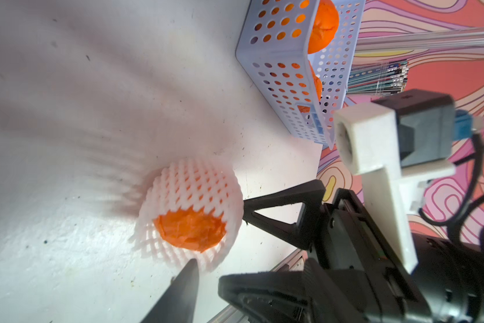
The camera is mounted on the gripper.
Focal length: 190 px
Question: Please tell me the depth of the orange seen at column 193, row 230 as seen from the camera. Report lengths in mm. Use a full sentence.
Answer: The range from the camera to the orange seen at column 193, row 230 is 129 mm.

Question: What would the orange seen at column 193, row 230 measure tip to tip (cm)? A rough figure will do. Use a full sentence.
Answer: The estimate for the length of the orange seen at column 193, row 230 is 5 cm.

